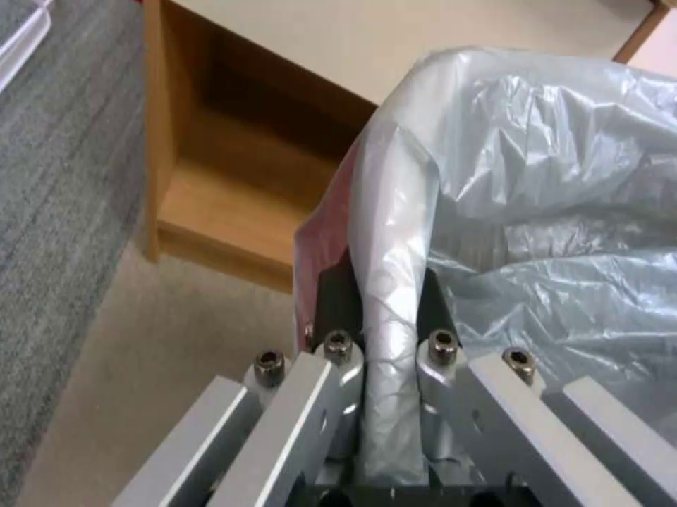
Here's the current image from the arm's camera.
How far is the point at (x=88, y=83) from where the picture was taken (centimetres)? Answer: 56.8
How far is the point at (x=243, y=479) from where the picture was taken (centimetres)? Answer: 6.3
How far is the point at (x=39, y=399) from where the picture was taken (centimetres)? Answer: 35.1
